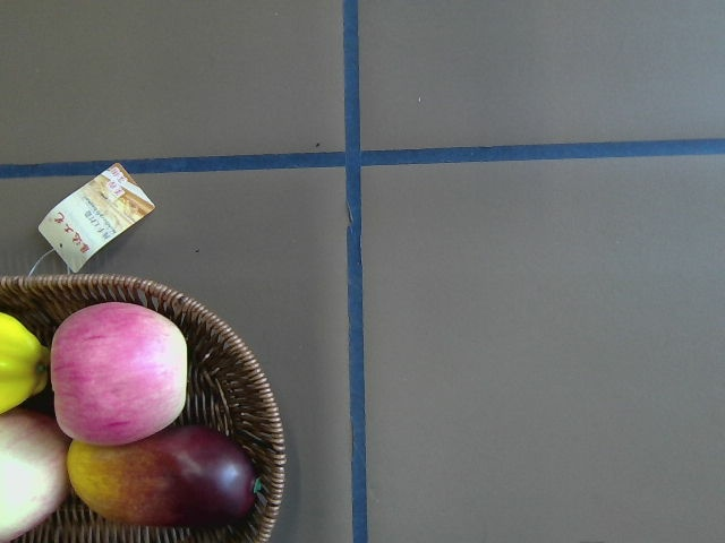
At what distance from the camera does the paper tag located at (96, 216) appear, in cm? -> ~35.7 cm.
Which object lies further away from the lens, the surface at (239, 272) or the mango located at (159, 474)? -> The surface at (239, 272).
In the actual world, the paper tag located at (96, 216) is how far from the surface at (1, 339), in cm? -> ~9.6 cm.
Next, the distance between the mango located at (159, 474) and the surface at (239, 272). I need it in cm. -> ~13.5 cm.
